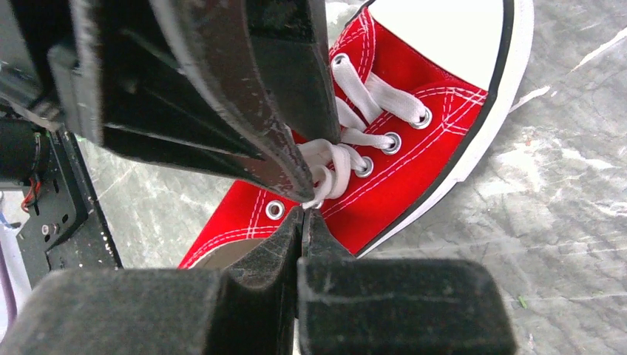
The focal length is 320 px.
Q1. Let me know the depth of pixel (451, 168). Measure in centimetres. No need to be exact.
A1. 14

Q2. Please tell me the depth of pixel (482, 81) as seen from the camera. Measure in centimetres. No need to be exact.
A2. 13

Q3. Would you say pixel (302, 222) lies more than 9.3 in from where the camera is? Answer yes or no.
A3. No

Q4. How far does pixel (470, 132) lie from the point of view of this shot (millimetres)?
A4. 133

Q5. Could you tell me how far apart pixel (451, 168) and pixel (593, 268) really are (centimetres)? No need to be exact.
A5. 8

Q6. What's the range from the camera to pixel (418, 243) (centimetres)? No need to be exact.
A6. 17

